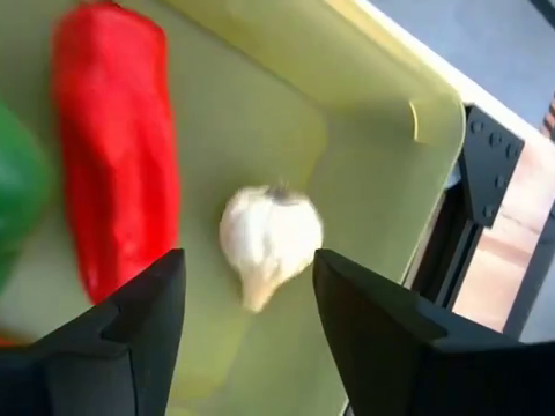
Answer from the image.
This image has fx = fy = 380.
Sliding the white garlic bulb toward the glossy red pepper seen at [112, 139]? Push it left or right, as the camera sees it?
a) left
b) right
a) left
When passing the glossy red pepper seen at [112, 139] over to the white garlic bulb, does the object travel leftward in the photo?
a) yes
b) no
b) no
